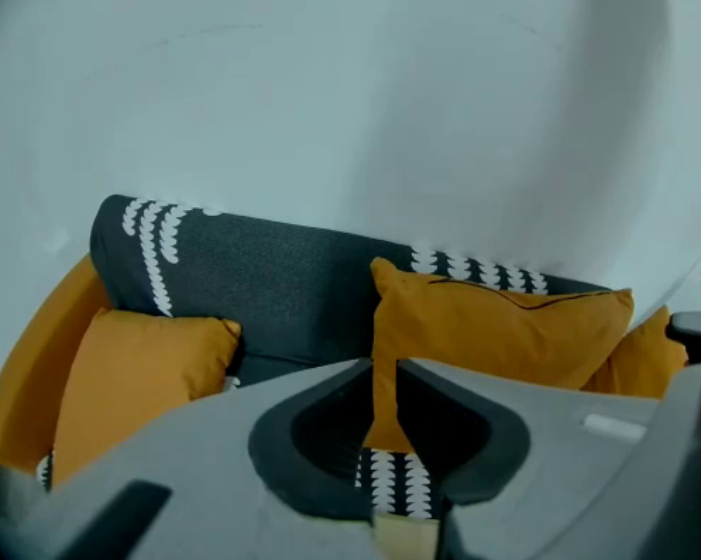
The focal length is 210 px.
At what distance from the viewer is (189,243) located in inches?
13.94

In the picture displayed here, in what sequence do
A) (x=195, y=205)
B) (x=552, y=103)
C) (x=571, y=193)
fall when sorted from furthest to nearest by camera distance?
(x=195, y=205) > (x=571, y=193) > (x=552, y=103)

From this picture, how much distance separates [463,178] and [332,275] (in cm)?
25.7

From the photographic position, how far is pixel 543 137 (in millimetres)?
189

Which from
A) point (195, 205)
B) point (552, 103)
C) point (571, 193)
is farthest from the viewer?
point (195, 205)

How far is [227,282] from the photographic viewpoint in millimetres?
375

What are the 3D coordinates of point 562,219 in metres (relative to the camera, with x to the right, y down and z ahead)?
(0.388, -0.105, 0.269)

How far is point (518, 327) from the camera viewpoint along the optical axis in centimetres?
20.6

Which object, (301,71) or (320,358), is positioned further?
(320,358)

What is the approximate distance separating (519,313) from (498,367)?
0.251 feet

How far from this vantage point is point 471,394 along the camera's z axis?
0.215 feet

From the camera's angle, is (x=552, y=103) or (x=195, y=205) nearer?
(x=552, y=103)

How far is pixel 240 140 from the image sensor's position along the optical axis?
270 millimetres

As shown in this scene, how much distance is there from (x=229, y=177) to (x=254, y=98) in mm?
137

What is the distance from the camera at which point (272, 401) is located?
0.242ft

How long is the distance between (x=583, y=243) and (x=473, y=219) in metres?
0.289

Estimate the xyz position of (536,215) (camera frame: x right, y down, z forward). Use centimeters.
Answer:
(32.3, -10.9, 27.7)

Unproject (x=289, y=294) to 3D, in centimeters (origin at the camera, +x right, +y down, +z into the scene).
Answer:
(-10.5, 2.5, 37.1)

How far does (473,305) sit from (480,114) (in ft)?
0.814

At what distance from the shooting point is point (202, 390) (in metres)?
0.312

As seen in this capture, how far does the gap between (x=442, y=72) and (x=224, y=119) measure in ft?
1.006

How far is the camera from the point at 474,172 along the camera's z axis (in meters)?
0.254
